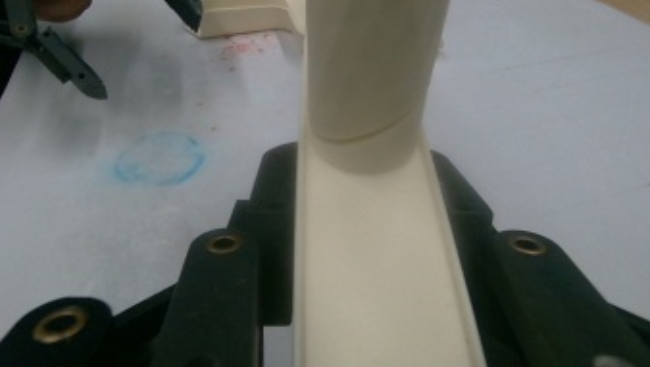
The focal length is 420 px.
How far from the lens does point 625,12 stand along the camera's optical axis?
0.374 m

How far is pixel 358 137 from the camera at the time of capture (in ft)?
0.295

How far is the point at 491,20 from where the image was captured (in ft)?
1.150

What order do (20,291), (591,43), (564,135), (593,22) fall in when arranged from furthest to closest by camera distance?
(593,22) → (591,43) → (564,135) → (20,291)

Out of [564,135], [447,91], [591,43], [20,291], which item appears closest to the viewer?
[20,291]

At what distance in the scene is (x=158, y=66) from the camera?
29.8cm

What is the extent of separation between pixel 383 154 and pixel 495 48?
0.889 ft

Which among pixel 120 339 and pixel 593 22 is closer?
pixel 120 339

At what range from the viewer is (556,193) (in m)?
0.210

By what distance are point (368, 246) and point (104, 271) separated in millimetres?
146

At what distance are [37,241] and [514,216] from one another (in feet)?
0.729

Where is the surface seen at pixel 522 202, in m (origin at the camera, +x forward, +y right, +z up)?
(0.206, 0.096, -0.009)

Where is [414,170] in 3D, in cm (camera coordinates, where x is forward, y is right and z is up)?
(9.0, 1.9, 0.3)

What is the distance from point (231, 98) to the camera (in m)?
0.269

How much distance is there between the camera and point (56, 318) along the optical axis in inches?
2.37

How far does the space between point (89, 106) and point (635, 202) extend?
315mm

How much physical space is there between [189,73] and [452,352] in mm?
275

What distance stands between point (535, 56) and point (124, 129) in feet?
0.950

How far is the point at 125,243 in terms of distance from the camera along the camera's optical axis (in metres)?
0.188

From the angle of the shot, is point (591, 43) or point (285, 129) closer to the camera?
point (285, 129)

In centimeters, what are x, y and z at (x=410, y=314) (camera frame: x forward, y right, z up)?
(6.8, 1.4, -2.1)

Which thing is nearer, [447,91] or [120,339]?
[120,339]

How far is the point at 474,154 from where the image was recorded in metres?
0.231
